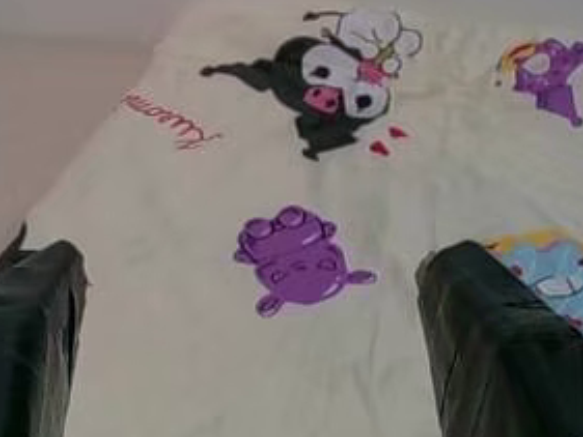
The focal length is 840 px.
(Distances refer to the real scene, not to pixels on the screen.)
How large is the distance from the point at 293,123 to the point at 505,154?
0.20 meters

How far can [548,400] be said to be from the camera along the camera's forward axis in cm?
7.8

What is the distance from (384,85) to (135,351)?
44.7cm

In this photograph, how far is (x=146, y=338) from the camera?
0.61 metres

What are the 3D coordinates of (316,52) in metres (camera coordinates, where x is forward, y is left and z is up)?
(0.940, -0.025, 0.184)

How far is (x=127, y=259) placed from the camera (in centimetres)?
68.2

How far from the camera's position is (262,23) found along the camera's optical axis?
977mm

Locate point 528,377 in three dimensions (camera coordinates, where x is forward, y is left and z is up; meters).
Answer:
(0.081, -0.021, -0.014)

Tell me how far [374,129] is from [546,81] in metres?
0.18

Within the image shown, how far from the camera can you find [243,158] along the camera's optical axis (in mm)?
807

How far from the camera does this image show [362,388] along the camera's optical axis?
1.935 ft

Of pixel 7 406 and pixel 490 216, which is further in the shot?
pixel 490 216

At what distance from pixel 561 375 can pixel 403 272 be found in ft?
1.99

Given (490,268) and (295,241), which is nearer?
(490,268)

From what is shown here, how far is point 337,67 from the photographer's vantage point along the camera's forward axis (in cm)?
93.0

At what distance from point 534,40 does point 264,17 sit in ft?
0.97

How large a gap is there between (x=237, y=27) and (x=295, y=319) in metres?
0.46

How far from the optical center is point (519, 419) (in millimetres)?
80

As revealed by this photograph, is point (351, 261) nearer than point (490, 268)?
No

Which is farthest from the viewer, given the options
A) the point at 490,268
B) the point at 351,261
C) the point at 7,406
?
the point at 351,261

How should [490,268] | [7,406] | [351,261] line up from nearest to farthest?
[7,406], [490,268], [351,261]

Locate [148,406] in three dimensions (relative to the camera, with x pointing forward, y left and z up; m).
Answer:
(0.560, 0.096, -0.125)

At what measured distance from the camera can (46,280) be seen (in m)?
0.09
